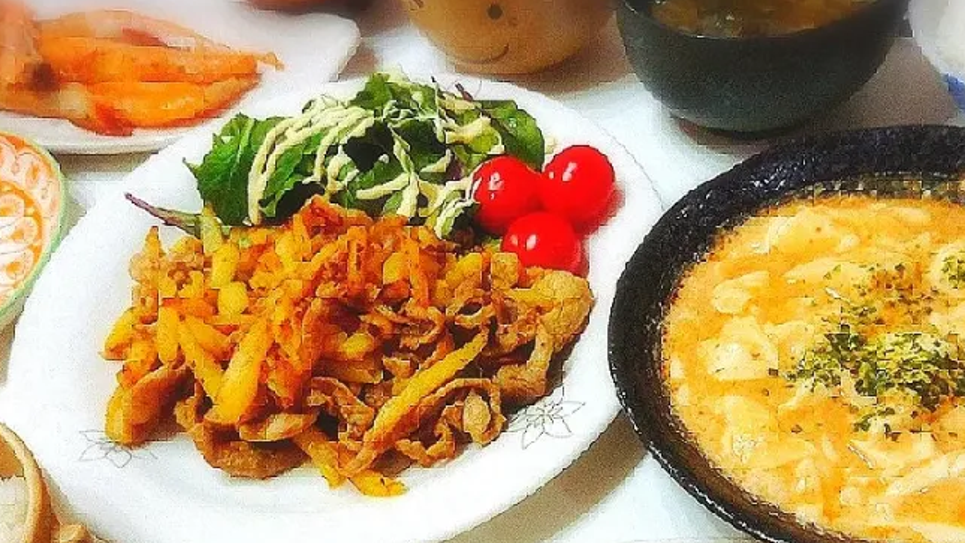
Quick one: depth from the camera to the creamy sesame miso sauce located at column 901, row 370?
Approx. 19.1in.
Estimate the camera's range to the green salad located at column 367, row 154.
Approx. 23.9in.
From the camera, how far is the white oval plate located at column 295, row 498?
Approx. 20.1in.
